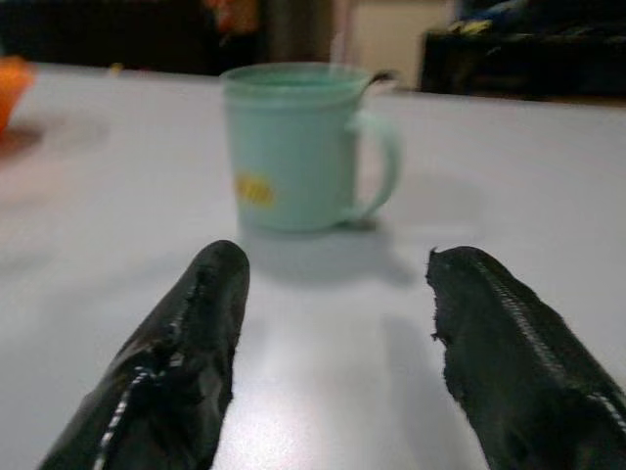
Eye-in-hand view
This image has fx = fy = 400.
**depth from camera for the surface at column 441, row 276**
9.5 cm

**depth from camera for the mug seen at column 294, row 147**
20.5 cm

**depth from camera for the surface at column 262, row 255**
21.8 cm

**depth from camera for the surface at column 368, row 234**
23.6 cm

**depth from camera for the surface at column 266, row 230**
23.7 cm

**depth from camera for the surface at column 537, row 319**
6.8 cm

